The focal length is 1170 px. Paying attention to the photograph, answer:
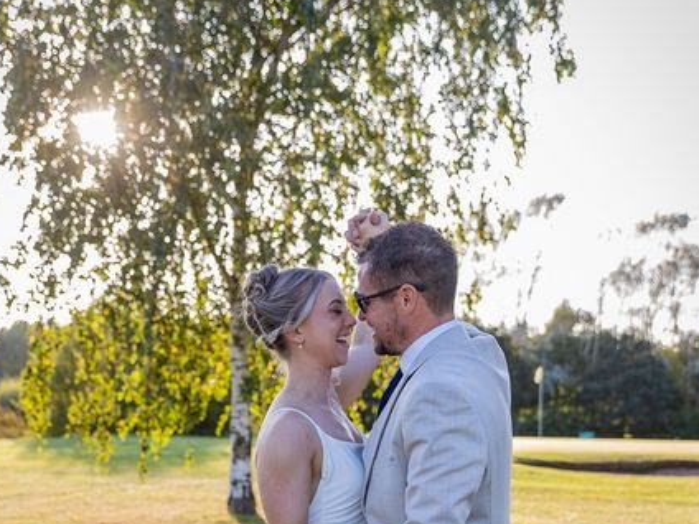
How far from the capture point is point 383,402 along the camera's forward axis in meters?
3.63

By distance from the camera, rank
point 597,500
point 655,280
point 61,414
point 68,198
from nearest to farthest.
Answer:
point 68,198 → point 597,500 → point 61,414 → point 655,280

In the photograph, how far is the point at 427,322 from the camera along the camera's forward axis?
3.41 metres

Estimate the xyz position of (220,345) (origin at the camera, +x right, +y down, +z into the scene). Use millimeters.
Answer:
(-1739, 1118, 15720)

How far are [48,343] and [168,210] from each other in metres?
3.95

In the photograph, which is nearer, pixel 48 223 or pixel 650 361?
pixel 48 223

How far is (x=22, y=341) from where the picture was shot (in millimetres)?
60419

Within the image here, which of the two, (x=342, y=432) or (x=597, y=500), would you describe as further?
(x=597, y=500)

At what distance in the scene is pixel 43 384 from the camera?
48.5 feet

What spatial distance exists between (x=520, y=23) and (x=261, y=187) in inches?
133

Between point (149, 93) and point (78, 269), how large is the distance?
7.58 feet

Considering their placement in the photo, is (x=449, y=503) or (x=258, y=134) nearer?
(x=449, y=503)

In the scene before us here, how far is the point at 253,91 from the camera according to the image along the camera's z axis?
13057 mm

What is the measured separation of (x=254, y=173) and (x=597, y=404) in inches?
1726

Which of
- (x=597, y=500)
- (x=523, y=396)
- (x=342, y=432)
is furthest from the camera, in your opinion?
(x=523, y=396)

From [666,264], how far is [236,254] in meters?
59.7

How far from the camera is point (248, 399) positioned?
14.2m

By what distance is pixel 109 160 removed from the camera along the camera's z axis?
451 inches

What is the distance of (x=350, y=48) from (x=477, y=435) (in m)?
9.30

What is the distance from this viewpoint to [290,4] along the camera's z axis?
12.3m

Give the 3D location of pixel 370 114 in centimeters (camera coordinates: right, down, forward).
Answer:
(23, -166, 1315)

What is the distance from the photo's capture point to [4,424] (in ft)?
125

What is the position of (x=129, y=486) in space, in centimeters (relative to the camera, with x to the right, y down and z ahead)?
(-409, 419, 2176)
